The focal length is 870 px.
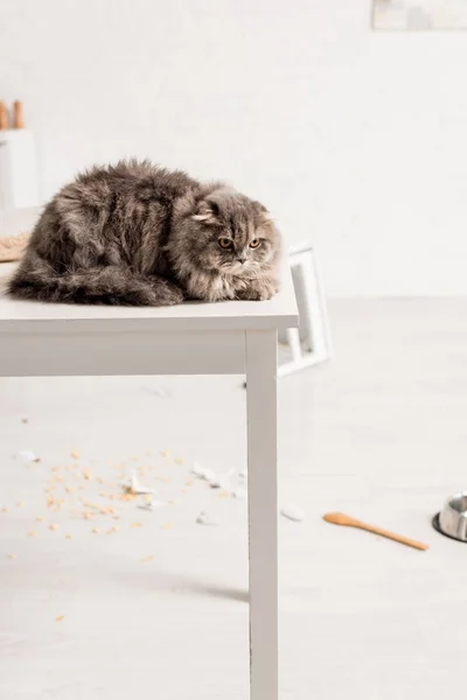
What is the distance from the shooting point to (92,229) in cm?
139

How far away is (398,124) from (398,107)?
0.07 metres

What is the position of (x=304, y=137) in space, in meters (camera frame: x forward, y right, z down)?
(3.97, 0.32, -0.97)

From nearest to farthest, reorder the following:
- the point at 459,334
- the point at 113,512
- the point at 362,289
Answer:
the point at 113,512 < the point at 459,334 < the point at 362,289

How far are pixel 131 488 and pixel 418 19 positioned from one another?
2582 mm

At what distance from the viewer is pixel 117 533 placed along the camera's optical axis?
209cm

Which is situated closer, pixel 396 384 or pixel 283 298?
pixel 283 298

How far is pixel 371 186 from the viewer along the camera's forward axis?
4027mm

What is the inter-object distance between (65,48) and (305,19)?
106cm

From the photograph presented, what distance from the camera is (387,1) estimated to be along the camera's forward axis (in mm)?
3770

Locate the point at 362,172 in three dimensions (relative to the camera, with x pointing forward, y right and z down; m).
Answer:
(4.02, 0.59, -0.82)

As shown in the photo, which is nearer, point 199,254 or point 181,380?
point 199,254

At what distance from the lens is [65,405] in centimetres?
286

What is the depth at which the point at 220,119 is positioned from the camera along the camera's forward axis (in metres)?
3.96

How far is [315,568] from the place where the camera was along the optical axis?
193 cm

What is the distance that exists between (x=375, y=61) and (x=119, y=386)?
1923 mm

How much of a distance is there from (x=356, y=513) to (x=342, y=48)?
2.43 m

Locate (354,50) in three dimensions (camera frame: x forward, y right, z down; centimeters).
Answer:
(386, 53, -132)

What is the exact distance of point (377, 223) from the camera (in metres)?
4.07

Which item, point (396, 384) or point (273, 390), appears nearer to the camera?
point (273, 390)

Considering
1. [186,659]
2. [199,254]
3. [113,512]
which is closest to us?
[199,254]

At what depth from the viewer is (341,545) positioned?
2027 millimetres

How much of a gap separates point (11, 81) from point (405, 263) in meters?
1.99
